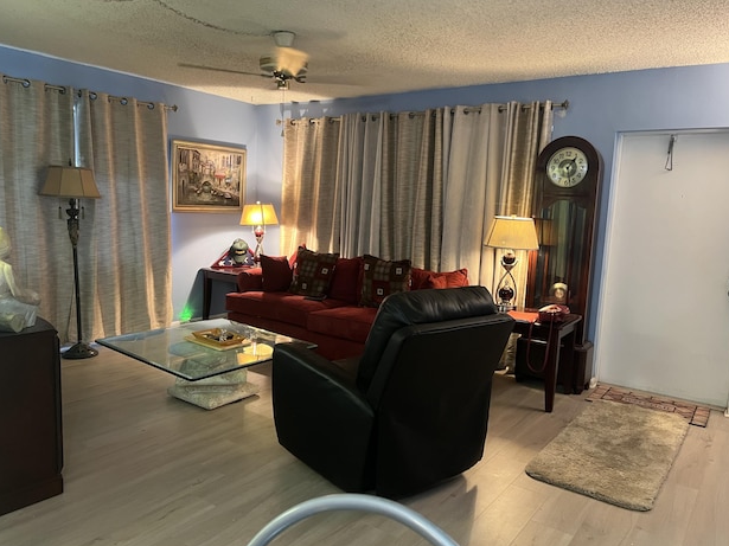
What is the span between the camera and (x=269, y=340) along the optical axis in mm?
3767

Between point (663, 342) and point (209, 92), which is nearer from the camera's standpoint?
point (663, 342)

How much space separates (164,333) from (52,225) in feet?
4.85

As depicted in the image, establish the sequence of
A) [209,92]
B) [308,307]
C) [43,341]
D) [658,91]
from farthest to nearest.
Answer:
[209,92] > [308,307] > [658,91] > [43,341]

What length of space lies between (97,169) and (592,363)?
14.1ft

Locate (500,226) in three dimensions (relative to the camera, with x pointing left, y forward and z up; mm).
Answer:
(-1006, 4121, 341)

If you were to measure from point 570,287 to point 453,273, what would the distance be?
90 cm

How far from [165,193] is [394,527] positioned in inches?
156

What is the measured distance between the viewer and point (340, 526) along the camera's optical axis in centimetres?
233

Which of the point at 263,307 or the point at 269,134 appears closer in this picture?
the point at 263,307

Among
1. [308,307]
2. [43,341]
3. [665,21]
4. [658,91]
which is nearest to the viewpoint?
[43,341]

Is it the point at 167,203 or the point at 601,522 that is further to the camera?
the point at 167,203

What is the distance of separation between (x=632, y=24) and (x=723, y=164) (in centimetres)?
145

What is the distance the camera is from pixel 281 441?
2.91 m

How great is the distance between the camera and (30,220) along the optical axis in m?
4.34

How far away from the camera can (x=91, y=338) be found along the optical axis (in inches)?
188

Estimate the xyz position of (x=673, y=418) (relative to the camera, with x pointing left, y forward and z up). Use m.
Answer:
(-2.04, 3.69, -0.96)

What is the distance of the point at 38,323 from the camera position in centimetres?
248

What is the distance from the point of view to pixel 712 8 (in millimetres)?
2707

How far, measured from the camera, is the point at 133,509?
240cm

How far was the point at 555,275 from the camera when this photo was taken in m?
4.31

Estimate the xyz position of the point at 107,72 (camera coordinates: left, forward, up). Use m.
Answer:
(2.18, 4.74, 1.70)

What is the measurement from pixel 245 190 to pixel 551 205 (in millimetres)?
3354
